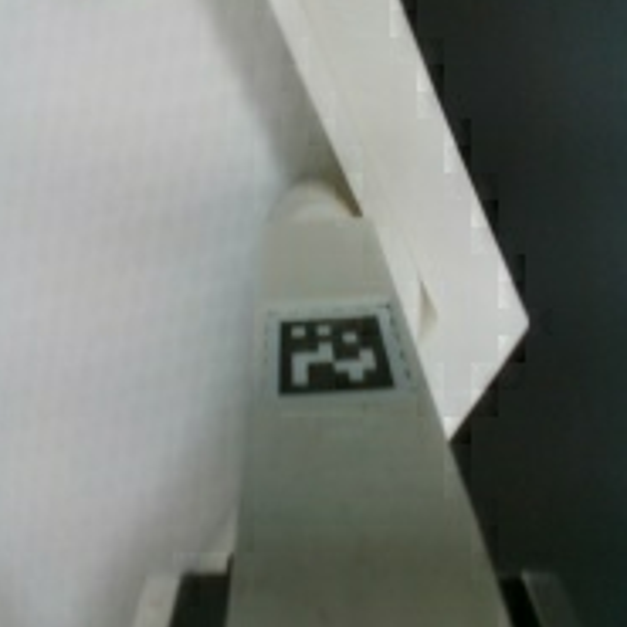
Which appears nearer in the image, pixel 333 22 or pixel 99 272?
pixel 333 22

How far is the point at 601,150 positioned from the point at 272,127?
11.2 centimetres

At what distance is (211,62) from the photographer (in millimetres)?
170

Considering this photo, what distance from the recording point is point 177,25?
167 mm

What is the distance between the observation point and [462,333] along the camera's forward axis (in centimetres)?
16.3

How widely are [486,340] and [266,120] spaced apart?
0.261 ft

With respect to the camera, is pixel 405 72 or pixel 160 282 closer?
pixel 405 72

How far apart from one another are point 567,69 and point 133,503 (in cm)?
17.0

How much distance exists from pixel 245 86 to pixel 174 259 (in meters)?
0.04

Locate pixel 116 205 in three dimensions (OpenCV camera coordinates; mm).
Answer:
(-63, -20, 174)

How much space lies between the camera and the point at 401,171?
0.508 ft

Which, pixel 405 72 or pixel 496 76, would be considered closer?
pixel 405 72

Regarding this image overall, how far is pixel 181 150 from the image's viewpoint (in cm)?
17.3

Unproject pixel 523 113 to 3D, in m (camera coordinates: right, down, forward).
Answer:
(0.070, -0.038, 0.181)

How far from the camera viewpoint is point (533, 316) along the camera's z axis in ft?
0.63

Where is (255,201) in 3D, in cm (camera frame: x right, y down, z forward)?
(-1.9, -2.1, 17.7)

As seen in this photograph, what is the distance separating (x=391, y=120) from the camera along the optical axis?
152mm

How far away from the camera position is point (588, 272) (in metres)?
0.19

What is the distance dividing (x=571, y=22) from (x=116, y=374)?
0.541 ft

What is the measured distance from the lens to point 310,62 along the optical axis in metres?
0.15

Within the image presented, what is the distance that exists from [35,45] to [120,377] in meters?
0.06
